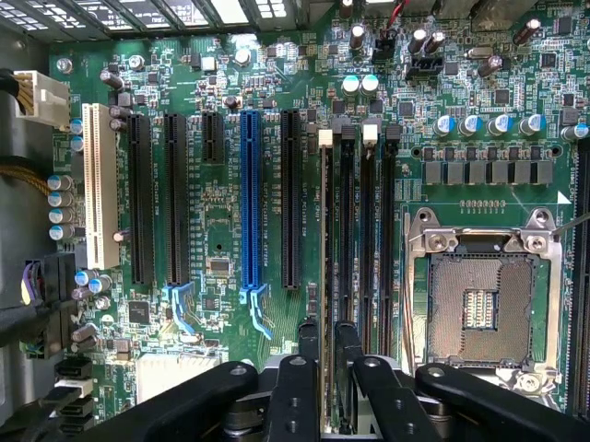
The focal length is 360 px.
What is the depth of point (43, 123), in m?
0.191
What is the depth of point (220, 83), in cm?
19.1
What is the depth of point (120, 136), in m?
0.197
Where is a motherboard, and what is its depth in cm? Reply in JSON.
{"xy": [363, 170], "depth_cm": 18.2}
